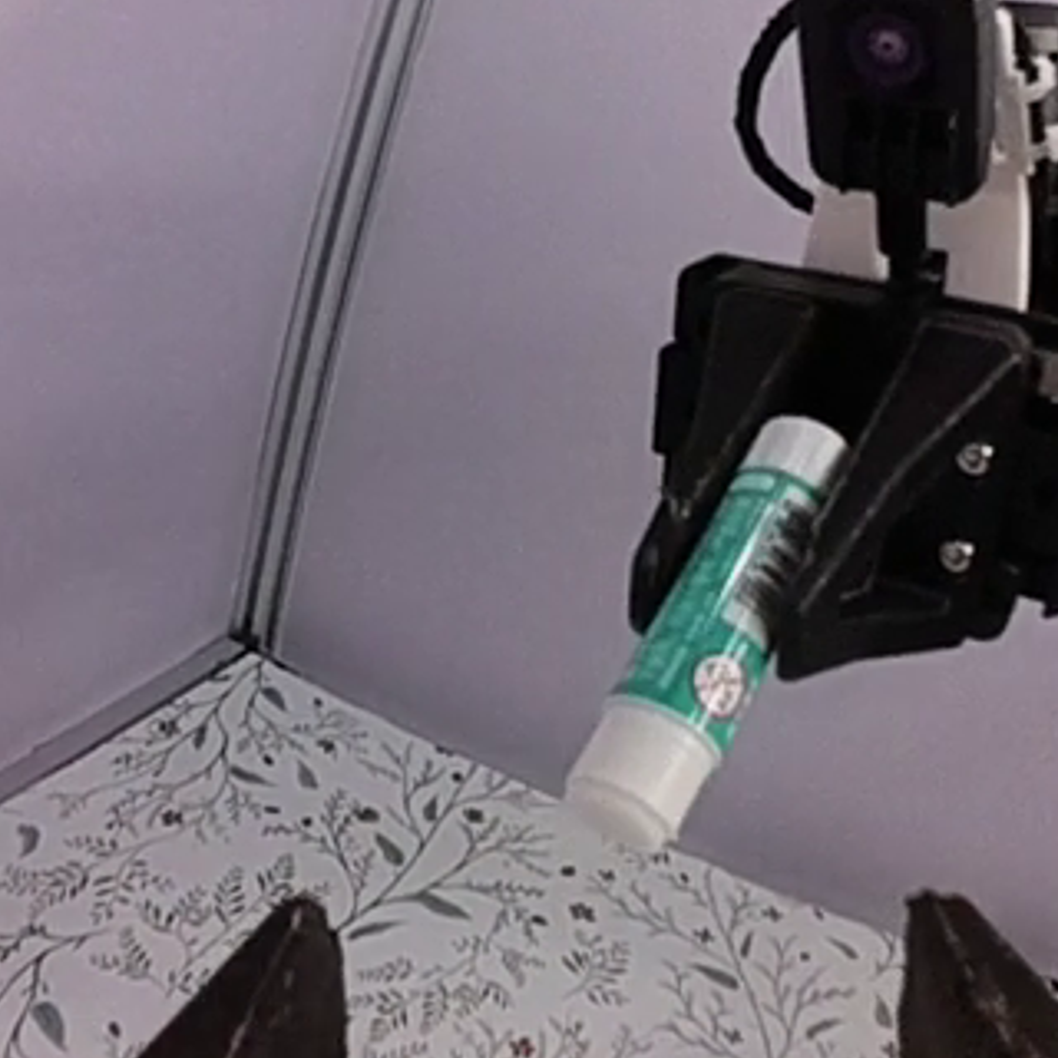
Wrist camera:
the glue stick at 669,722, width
My estimate is 1.8cm.
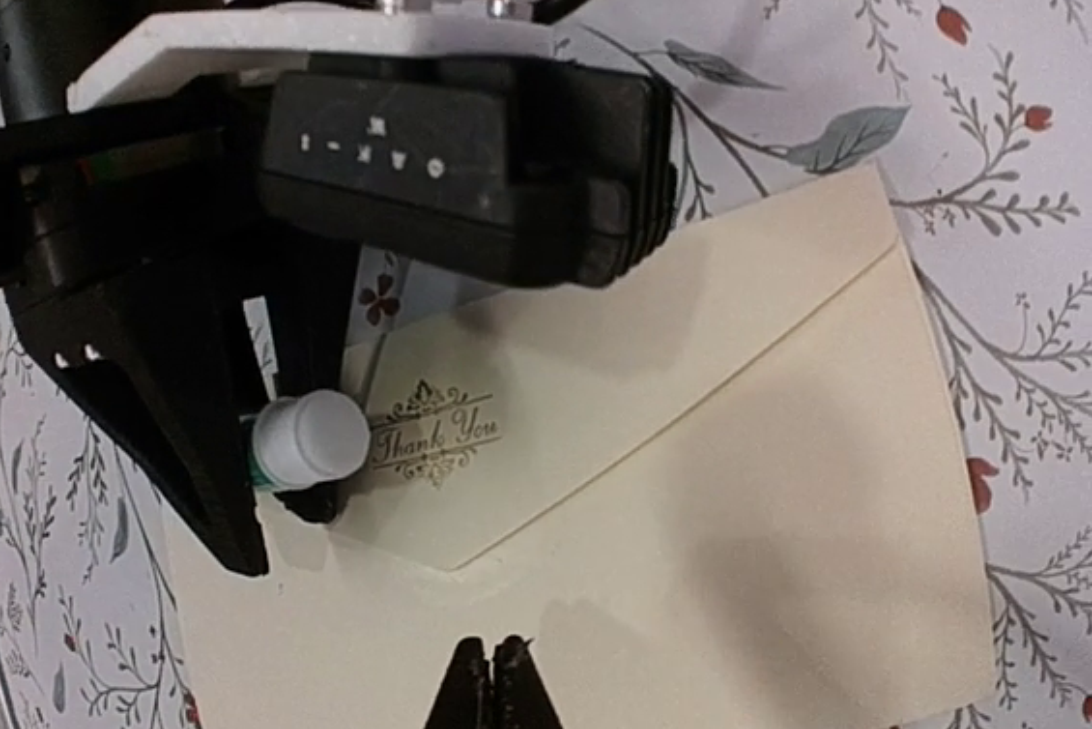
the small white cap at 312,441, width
My estimate is 1.6cm.
